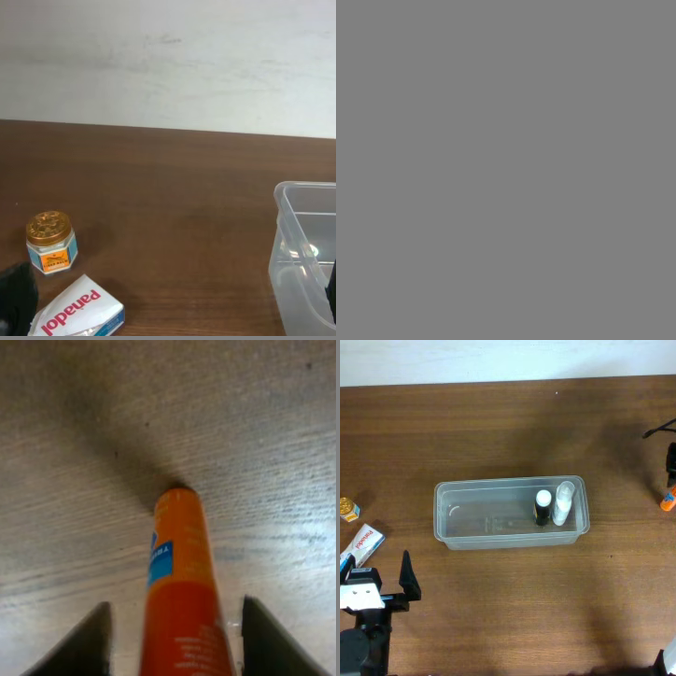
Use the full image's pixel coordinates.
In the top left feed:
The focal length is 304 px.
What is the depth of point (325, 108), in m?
0.610
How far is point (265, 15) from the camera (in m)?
0.528
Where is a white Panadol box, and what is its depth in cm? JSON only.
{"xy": [77, 309], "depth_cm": 22.8}
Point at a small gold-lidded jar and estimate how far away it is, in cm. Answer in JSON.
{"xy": [51, 244], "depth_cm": 27.2}
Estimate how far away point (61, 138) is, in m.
0.557
